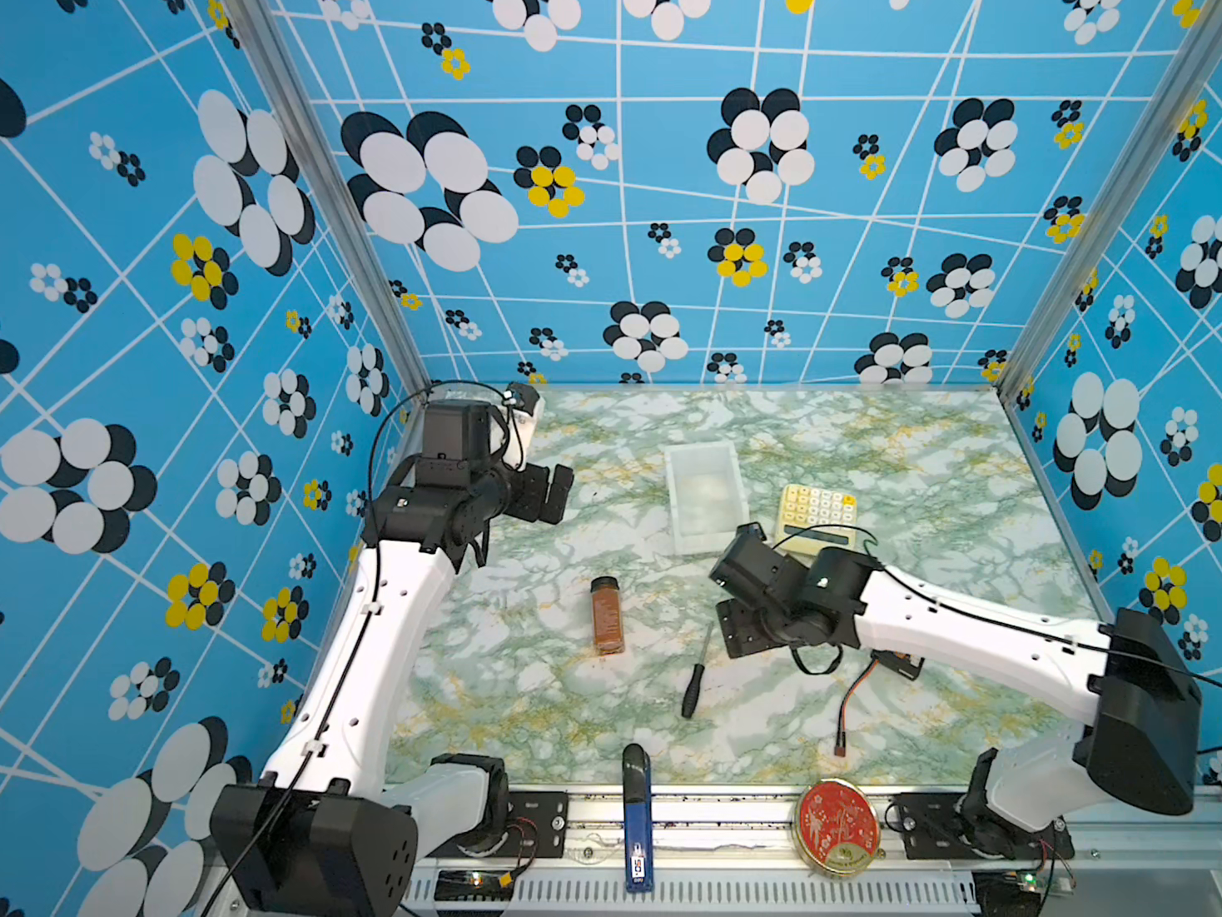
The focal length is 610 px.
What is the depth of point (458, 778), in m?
0.612
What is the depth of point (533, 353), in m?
1.206
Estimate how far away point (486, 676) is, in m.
0.874
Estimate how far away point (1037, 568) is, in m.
0.972
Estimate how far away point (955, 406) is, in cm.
119.5
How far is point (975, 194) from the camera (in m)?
0.958
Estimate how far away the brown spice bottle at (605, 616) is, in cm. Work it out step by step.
Actual size ≈ 11.7 cm
Endpoints: (605, 575), (605, 658)
Apparent size = 658 − 575 = 83 px
Depth = focal length × actual size ÷ apparent size = 610 × 11.7 ÷ 83 = 86.0 cm
